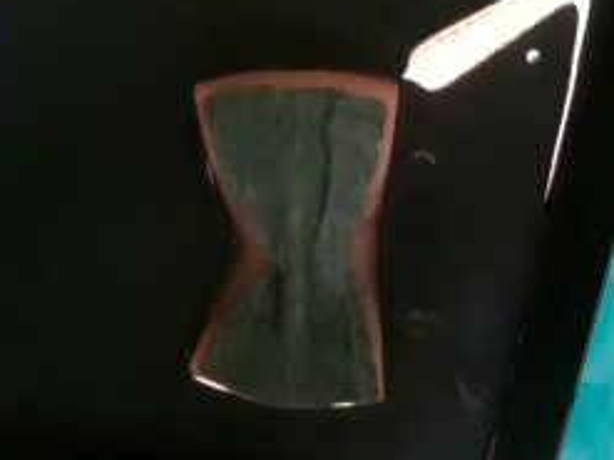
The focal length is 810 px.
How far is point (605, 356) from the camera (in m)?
0.259
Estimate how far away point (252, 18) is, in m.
0.226
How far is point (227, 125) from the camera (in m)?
0.211
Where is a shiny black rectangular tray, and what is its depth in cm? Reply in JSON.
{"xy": [70, 16], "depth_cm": 22.1}
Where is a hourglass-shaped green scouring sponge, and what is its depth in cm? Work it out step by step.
Location: (297, 239)
Endpoints: (291, 406), (297, 73)
Apparent size = sqrt((297 - 291)**2 + (406 - 73)**2) = 333 px
True size ~ 9.1 cm
Distance = focal length * true size / apparent size = 810 * 9.1 / 333 = 22.1 cm
